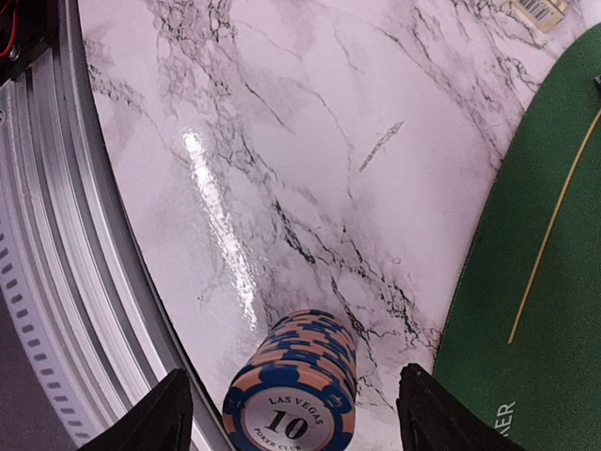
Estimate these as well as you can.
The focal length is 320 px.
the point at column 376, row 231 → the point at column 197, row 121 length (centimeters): 9
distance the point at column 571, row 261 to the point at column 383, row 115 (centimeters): 12
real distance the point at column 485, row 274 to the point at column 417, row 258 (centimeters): 3
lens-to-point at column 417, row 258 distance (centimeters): 13
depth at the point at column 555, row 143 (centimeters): 12
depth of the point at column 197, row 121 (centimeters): 14
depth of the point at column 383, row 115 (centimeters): 13
